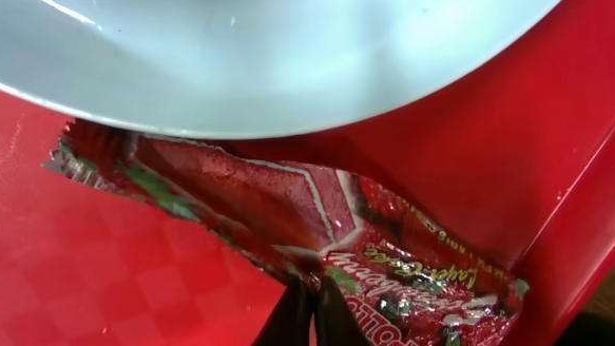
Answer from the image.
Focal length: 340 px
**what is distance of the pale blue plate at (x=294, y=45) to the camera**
3.3 in

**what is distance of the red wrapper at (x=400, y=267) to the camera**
3.9 in

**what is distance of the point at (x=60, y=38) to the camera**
2.8 in

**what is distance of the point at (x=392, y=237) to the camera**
3.8 in

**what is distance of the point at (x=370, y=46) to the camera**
3.3 in

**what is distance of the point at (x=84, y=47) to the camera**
2.9 in

